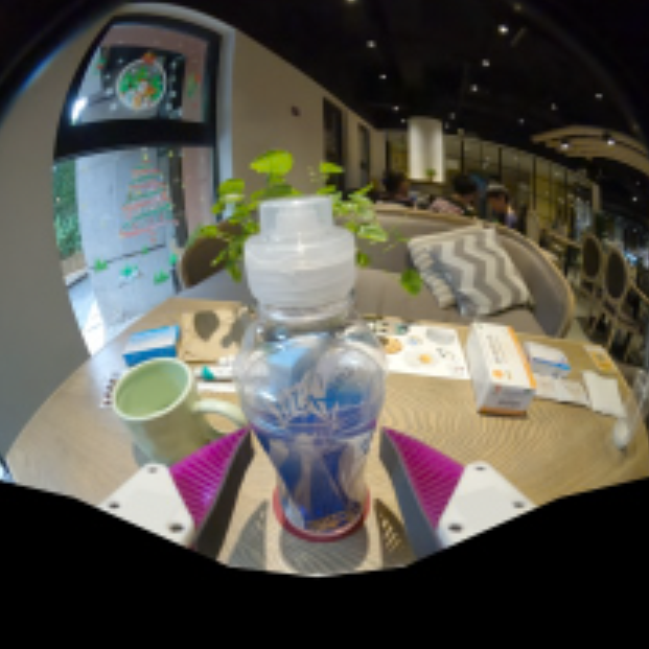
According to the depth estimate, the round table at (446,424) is 0.3 m from the camera.
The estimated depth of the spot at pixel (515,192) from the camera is 4.3 m.
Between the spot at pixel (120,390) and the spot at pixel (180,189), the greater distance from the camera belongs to the spot at pixel (180,189).
